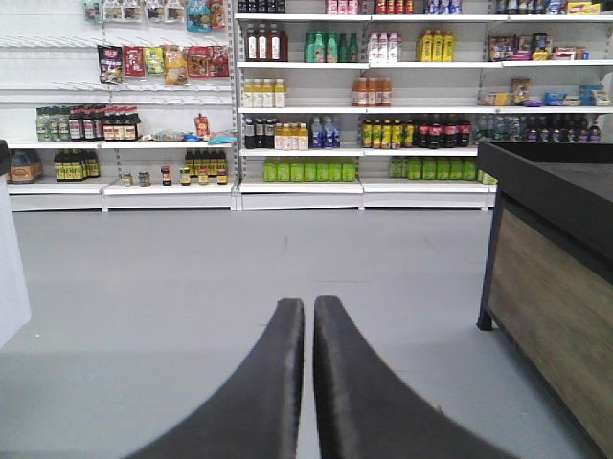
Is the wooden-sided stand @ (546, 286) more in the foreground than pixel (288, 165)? Yes
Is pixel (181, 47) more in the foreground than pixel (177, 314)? No
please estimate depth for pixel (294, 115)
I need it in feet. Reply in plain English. Along the camera's viewing axis, pixel (294, 115) is 11.6 ft out.
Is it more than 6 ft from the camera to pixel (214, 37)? Yes
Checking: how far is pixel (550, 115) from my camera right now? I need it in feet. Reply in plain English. Pixel (550, 115) sits 11.4 ft from the camera.
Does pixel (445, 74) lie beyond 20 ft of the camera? No
